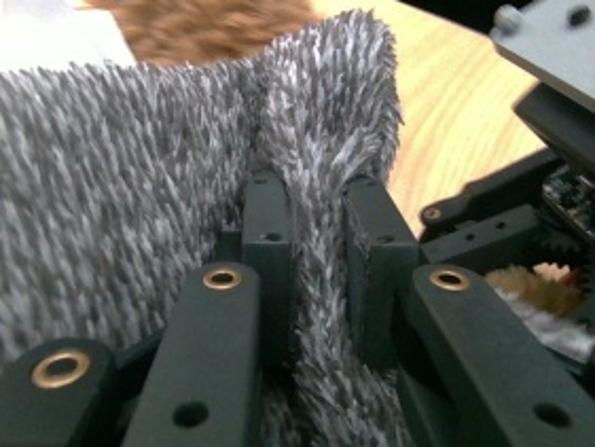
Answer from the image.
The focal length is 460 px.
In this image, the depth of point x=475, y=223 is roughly 15 cm.
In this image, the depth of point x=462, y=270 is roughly 8 cm.
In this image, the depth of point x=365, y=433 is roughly 8 cm.
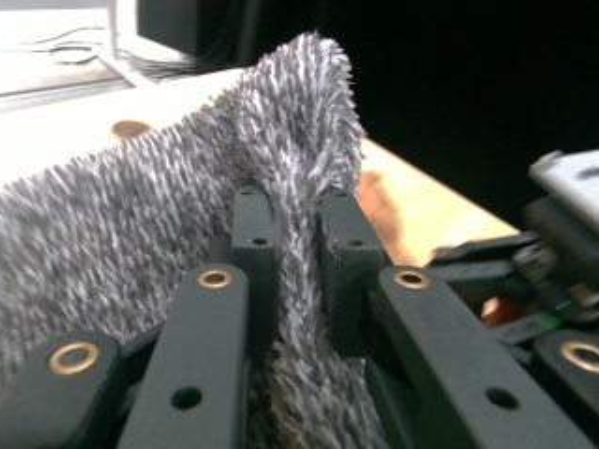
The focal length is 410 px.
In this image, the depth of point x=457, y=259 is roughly 24 cm.
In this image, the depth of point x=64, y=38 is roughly 186 cm.
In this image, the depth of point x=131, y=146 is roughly 15 cm.
